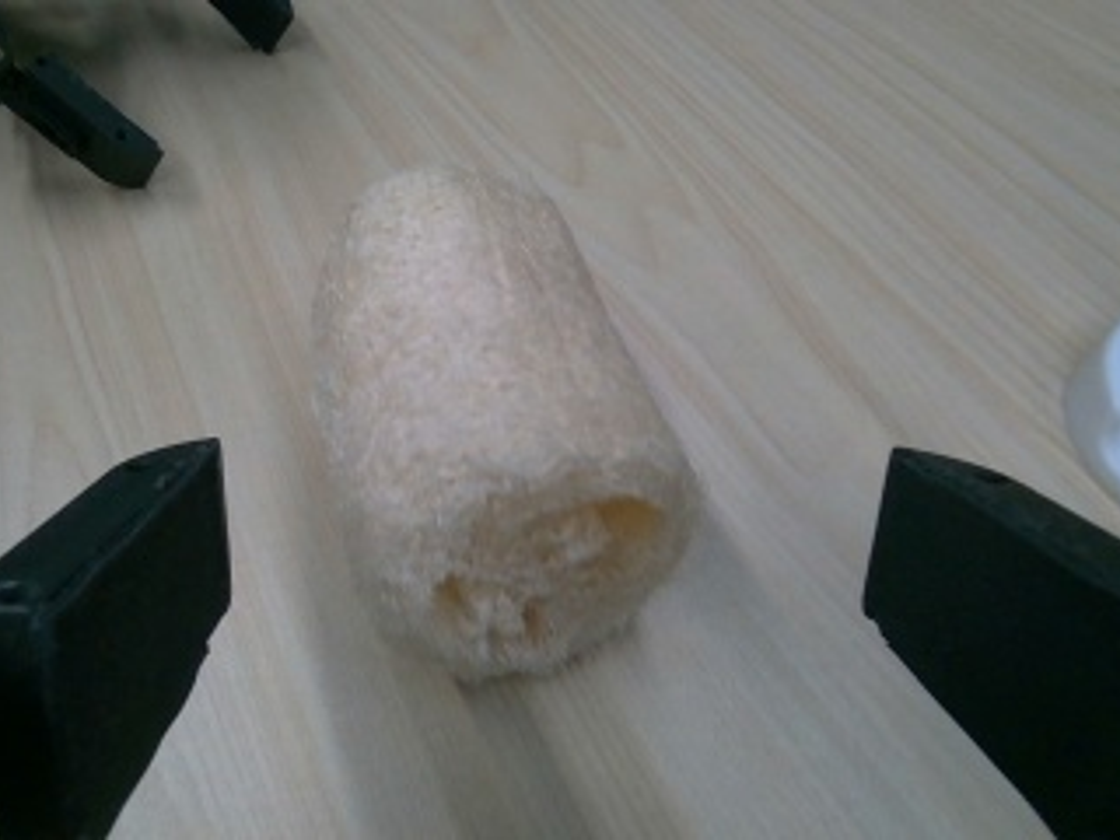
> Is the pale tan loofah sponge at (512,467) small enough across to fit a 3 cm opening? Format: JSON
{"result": false}
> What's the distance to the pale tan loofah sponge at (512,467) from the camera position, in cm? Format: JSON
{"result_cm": 12}
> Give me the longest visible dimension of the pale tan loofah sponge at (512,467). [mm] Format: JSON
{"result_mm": 100}
